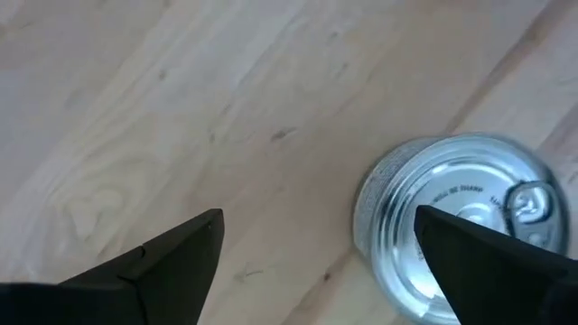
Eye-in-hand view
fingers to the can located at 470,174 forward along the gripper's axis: 1.3 centimetres
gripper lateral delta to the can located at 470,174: right 6.2 centimetres
